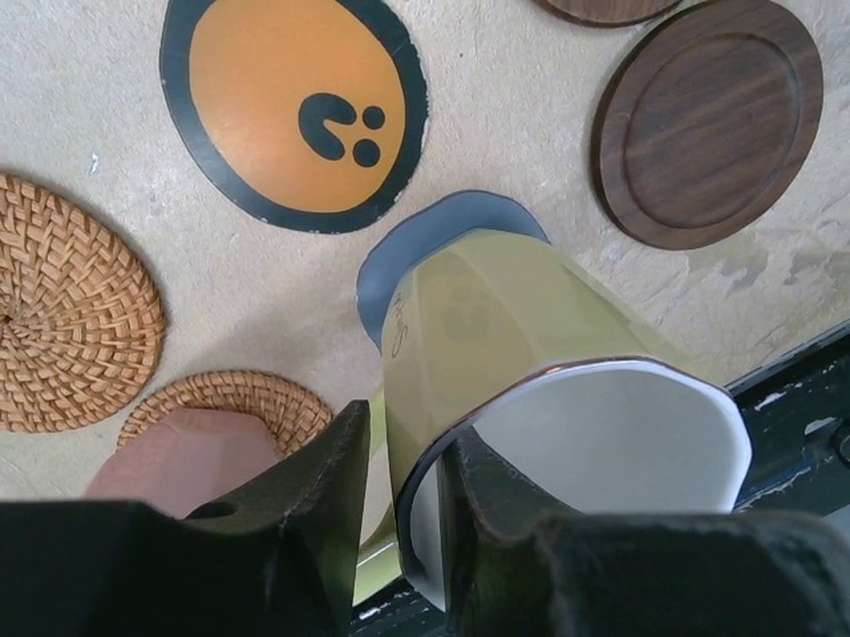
Could you tell me how far to the left or right the blue-grey coaster at (399,252) is from the fingers in cm? -> Just about 0.4 cm left.
How much distance separates the camera from the blue-grey coaster at (399,252) in cm? -> It's roughly 20.1 cm from the lens.
Which direction, left or right, aligns the end effector with the pale yellow-green cup at (531,332)? -> Hmm, right.
